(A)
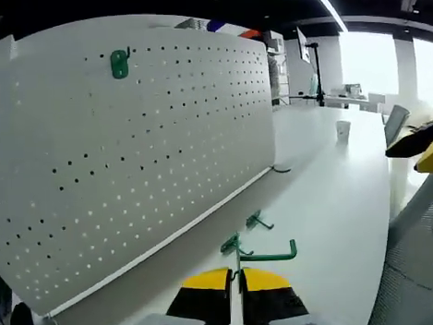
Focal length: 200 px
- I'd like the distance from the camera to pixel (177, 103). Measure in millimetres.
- 314 millimetres
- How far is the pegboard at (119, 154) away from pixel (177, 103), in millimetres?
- 126 millimetres
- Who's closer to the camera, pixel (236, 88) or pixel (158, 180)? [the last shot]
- pixel (158, 180)
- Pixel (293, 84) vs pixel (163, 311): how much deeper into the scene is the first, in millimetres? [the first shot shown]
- 4670 millimetres
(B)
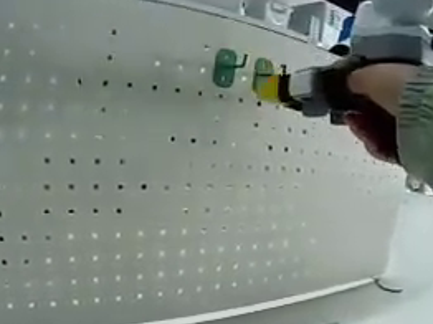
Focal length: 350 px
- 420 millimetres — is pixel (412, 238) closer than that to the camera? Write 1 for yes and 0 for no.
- 0
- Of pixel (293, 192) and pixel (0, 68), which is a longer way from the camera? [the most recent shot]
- pixel (293, 192)
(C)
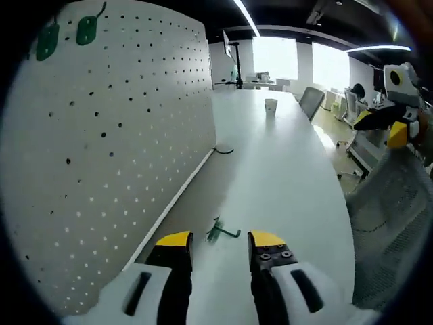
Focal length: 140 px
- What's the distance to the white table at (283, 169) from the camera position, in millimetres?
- 319 millimetres
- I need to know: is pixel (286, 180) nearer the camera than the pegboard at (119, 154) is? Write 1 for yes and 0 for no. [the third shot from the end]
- 0
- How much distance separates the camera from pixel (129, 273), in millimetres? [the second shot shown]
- 370 millimetres
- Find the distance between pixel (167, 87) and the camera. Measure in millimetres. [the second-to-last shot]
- 357 millimetres
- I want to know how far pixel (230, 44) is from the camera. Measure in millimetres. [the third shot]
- 1458 millimetres
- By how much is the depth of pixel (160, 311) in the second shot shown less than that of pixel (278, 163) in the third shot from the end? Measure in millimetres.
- 205 millimetres
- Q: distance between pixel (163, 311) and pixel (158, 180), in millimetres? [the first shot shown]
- 205 millimetres
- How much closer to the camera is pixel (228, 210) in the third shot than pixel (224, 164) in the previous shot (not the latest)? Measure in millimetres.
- 157 millimetres
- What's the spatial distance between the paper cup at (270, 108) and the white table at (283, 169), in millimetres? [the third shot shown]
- 454 millimetres
